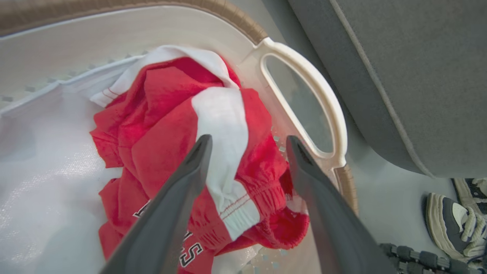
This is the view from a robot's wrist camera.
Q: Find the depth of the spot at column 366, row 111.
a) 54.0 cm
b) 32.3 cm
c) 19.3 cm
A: b
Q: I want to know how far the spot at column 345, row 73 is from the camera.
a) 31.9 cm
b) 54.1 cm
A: a
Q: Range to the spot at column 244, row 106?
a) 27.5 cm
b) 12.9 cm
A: b
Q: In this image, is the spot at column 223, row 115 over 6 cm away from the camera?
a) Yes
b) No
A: a
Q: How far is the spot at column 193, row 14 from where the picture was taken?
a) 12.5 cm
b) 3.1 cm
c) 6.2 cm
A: a
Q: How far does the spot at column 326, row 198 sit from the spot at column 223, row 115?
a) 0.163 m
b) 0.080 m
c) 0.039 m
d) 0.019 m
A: b
